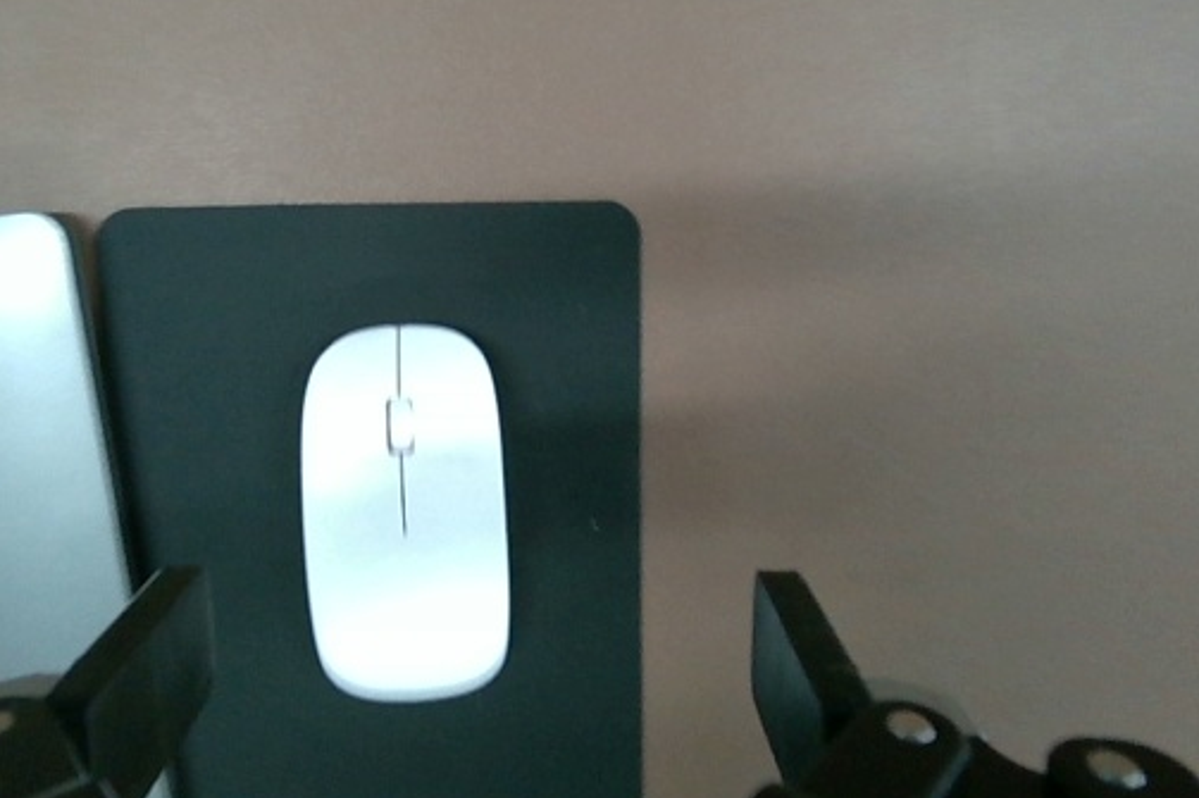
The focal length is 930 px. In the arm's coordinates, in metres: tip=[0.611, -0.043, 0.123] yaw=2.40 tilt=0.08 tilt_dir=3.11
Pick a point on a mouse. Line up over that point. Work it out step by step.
Mouse: pixel (404, 508)
Spot straight below the gripper: (482, 464)
Error right in the image ≈ -0.024 m
Error up in the image ≈ -0.012 m
Image right, in the arm's axes = (cos(yaw), sin(yaw)) = (cos(2.40), sin(2.40)) = (-0.737, 0.675)
Image up, in the arm's axes = (-sin(yaw), cos(yaw)) = (-0.675, -0.737)
Move = error right · image right + error up · image up = -0.024 · (-0.737, 0.675) + (-0.012) · (-0.675, -0.737) = (0.026, -0.007) m
Goal = tip + move = (0.611, -0.043) + (0.026, -0.007) = (0.637, -0.050) m
Length of the move = √(0.026² + (-0.007)²) = 0.027 m
Lined up before the move (within 0.02 m)? 0.027 ≥ 0.02, so no
